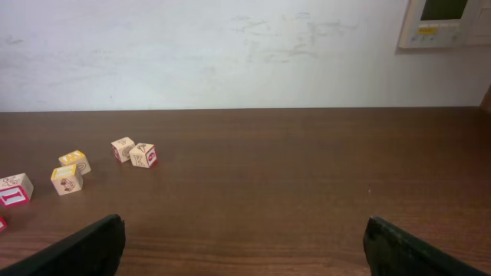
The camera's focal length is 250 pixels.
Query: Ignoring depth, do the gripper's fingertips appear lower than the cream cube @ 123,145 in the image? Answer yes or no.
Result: Yes.
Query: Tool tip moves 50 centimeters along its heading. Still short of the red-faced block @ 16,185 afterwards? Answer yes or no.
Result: No.
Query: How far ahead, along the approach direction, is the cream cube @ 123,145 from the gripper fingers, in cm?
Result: Roughly 31.1 centimeters.
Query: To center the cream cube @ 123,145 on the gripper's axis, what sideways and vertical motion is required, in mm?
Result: Left 209 millimeters; down 120 millimeters.
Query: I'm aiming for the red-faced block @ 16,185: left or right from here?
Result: Left.
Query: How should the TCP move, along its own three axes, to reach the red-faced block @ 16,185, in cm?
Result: Left 31.6 centimeters; down 13.1 centimeters; forward 20.9 centimeters.
